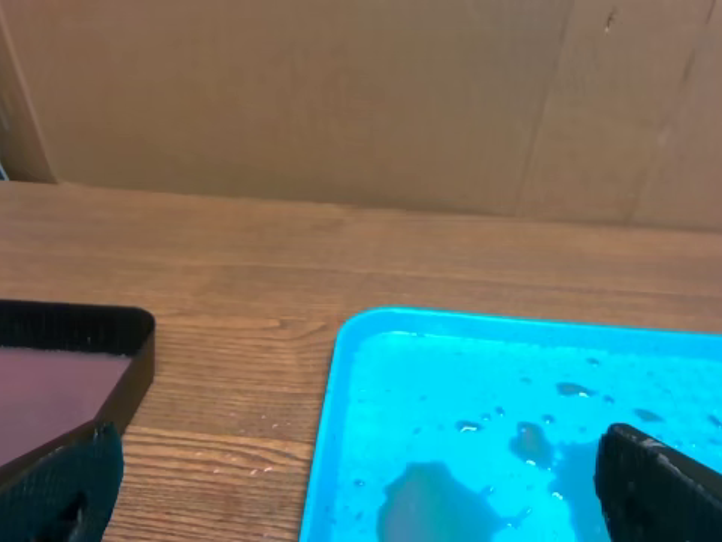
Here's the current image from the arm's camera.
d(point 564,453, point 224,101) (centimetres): 49.5
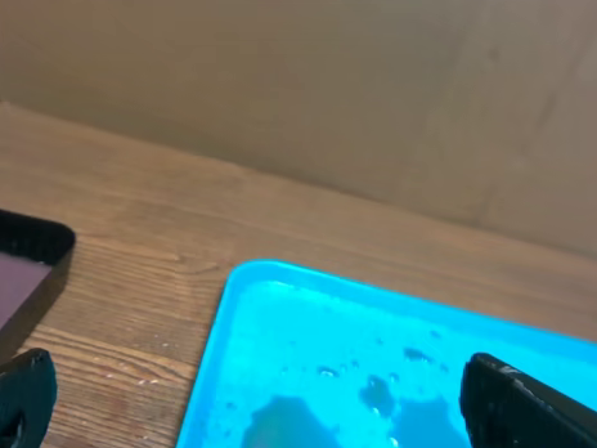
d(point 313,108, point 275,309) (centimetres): 31.0
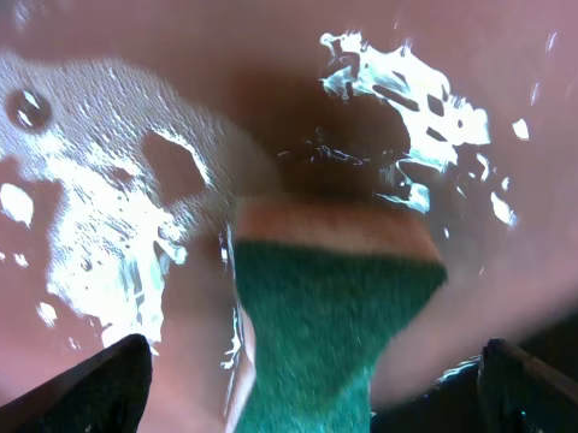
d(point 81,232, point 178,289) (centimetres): 3.2
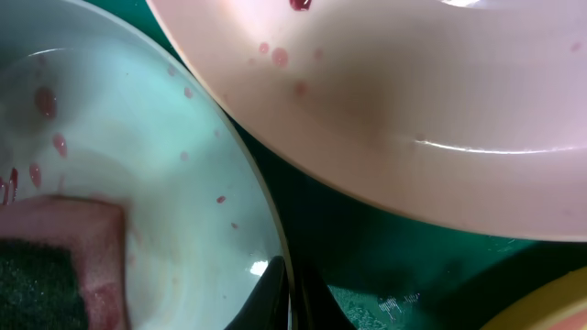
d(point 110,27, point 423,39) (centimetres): 10.1
